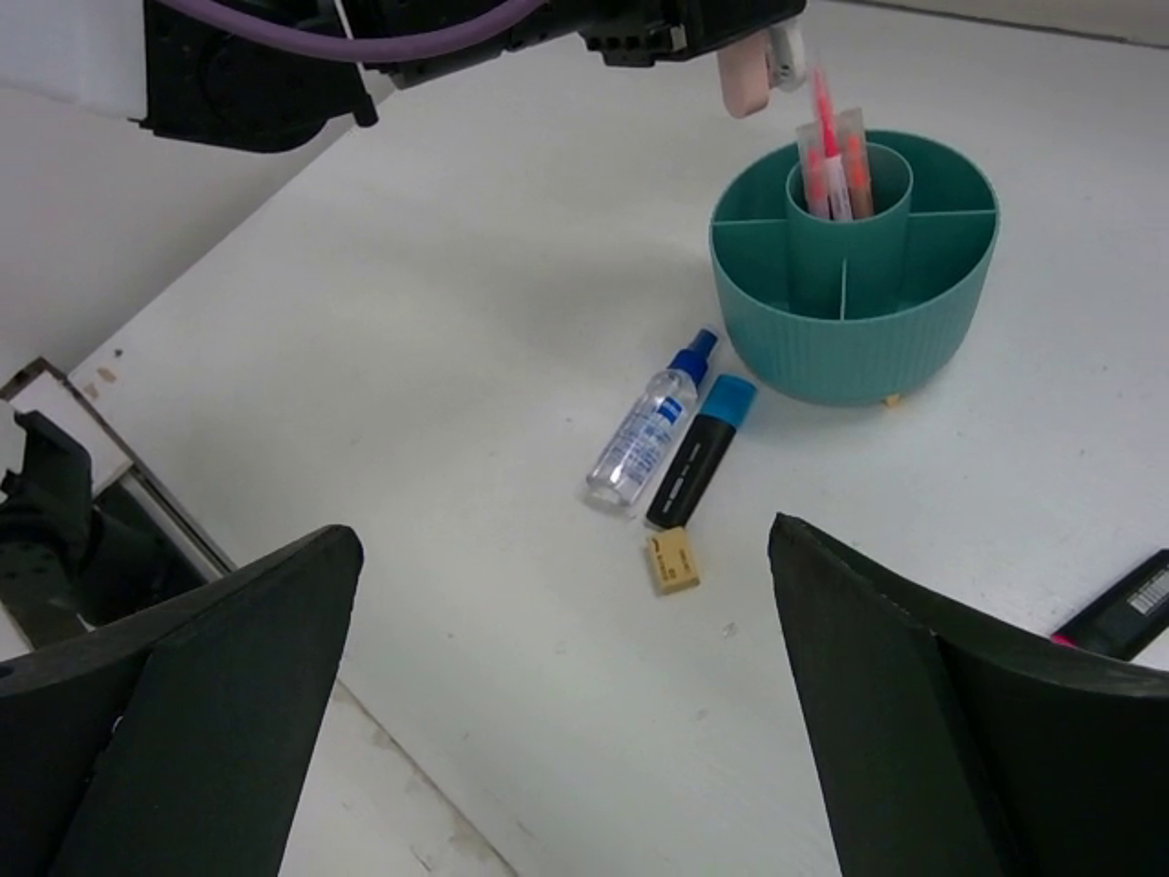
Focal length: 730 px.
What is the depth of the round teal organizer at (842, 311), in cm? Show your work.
True size ≈ 14.0 cm
Opposite edges: (719, 292), (993, 247)
Size in pixels = √((993 - 719)² + (292 - 247)²) = 278 px
Distance = focal length · true size / size in pixels = 730 · 14.0 / 278 = 36.8 cm
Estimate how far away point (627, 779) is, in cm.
35.9
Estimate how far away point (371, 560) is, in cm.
46.7
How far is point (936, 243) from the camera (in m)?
0.39
